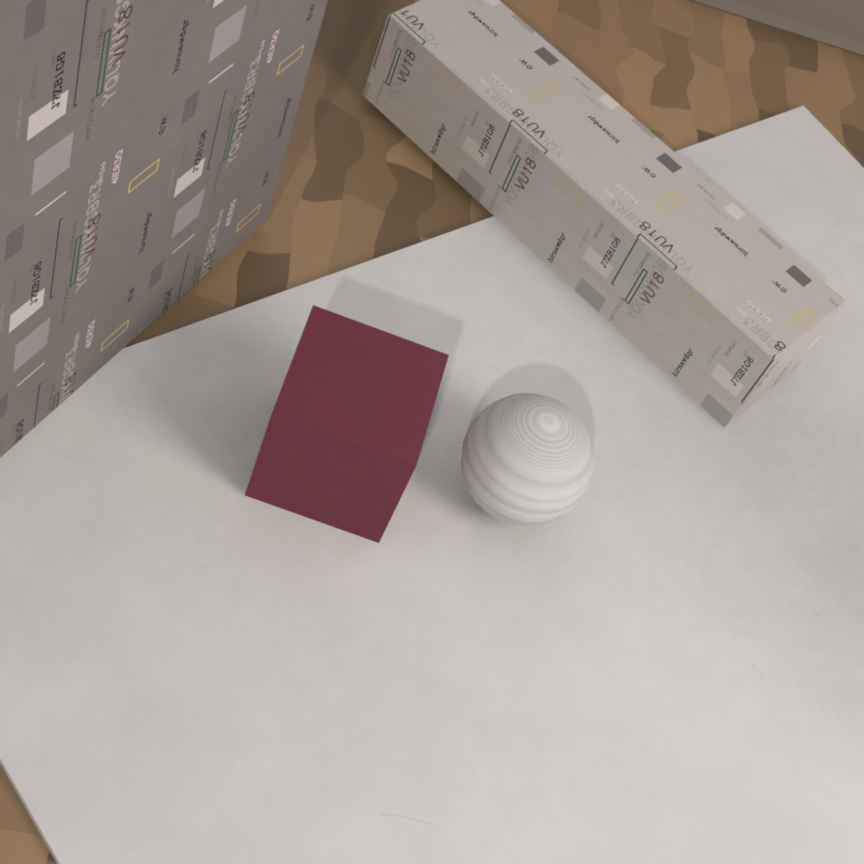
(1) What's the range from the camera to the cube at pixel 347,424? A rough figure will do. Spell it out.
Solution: Four hundred forty-eight millimetres
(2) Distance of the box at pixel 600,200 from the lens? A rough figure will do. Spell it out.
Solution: Five hundred forty millimetres
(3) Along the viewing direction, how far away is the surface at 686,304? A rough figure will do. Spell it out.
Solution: Five hundred thirty-five millimetres
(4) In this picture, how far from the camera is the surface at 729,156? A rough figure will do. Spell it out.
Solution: Six hundred forty-three millimetres
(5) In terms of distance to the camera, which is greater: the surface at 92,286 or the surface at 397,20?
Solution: The surface at 397,20
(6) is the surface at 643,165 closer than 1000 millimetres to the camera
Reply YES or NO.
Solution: YES
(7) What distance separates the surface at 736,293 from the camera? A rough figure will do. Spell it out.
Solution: Five hundred thirty-two millimetres
